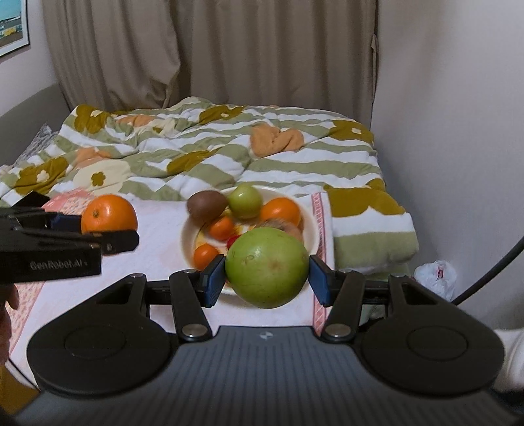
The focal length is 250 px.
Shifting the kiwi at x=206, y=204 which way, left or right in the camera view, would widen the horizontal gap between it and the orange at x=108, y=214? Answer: right
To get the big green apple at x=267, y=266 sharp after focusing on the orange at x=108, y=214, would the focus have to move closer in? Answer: yes
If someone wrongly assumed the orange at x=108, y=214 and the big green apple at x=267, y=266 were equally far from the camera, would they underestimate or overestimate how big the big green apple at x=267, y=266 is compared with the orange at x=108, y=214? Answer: overestimate
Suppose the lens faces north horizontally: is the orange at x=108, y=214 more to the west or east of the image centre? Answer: west
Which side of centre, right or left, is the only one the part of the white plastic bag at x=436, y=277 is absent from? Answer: left
